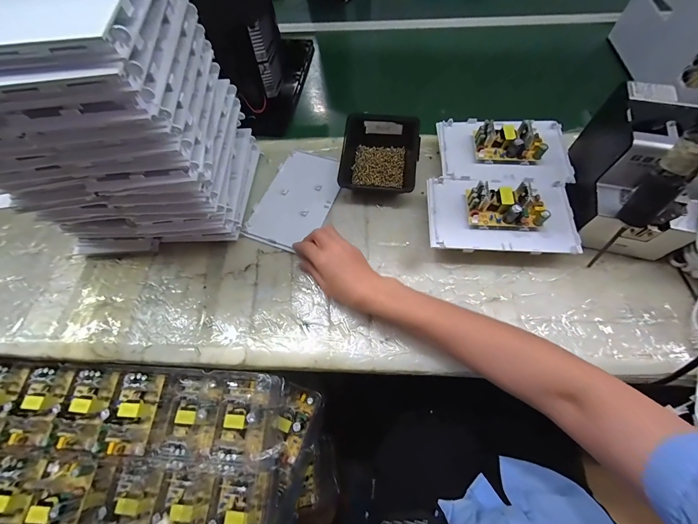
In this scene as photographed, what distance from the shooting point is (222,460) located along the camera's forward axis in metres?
0.388

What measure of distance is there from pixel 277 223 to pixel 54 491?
0.450 meters

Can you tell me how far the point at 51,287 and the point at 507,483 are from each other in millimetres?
748

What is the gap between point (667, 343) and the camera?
380 millimetres

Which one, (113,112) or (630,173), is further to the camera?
(630,173)

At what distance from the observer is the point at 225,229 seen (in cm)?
42.9

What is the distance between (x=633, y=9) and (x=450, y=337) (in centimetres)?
82.8

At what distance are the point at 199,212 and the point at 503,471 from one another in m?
0.577

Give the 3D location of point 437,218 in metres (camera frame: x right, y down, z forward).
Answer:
(0.130, -0.064, 0.438)

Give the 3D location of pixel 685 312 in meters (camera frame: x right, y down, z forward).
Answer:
(0.446, 0.067, 0.396)

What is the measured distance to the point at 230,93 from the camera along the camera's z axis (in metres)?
0.431

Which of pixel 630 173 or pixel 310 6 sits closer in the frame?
pixel 630 173

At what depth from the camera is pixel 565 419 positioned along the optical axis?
0.961 ft

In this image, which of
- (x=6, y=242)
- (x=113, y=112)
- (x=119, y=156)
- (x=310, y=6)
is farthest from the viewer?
(x=310, y=6)

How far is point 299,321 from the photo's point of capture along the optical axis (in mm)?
424

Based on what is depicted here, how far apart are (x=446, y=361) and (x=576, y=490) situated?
0.290m

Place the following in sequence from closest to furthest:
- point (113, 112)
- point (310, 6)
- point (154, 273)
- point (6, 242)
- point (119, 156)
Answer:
point (113, 112) < point (119, 156) < point (154, 273) < point (6, 242) < point (310, 6)

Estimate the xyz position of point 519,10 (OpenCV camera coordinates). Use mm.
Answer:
(574, -846, 1007)

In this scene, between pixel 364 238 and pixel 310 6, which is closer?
pixel 364 238

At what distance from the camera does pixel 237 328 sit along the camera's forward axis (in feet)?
1.383

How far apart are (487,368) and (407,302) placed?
0.110 m

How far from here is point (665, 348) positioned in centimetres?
37.7

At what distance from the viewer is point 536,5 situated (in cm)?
99.1
